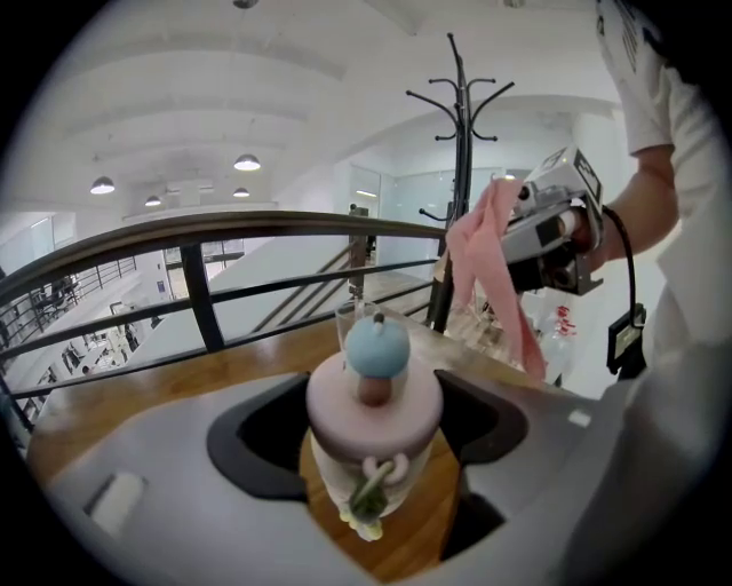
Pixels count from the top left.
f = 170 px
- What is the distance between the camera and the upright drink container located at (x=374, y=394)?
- about 0.08 m
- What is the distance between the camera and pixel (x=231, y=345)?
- about 0.48 m
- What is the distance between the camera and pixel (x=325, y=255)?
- about 2.29 m
